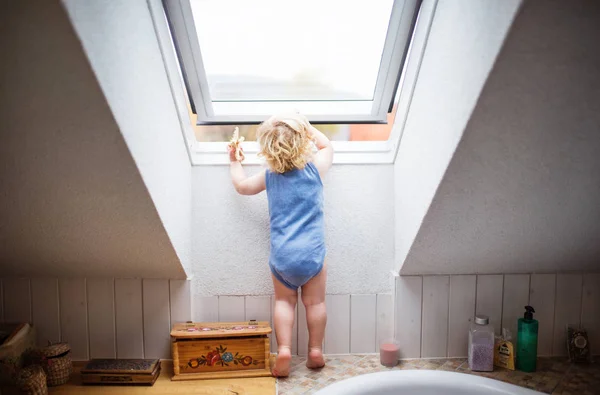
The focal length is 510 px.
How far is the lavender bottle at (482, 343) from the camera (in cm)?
198.7
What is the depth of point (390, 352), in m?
2.039
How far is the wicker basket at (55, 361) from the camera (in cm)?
187.3
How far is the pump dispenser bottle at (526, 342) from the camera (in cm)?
200.6
